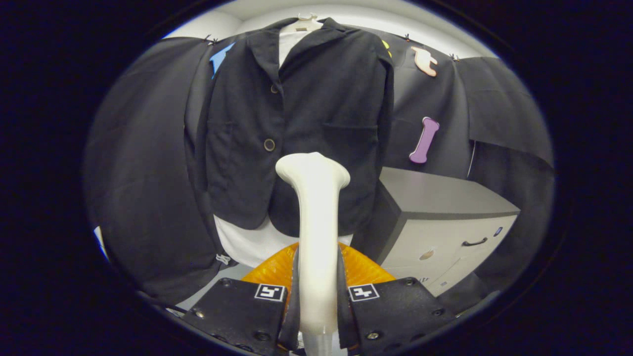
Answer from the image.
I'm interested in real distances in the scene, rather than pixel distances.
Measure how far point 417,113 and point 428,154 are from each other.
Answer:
0.301 m
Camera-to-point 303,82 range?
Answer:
Close to 0.242 m.
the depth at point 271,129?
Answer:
Depth: 0.260 m.
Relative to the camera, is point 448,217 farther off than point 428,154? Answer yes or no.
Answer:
No.
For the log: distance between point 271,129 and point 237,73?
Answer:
Just about 0.194 m.
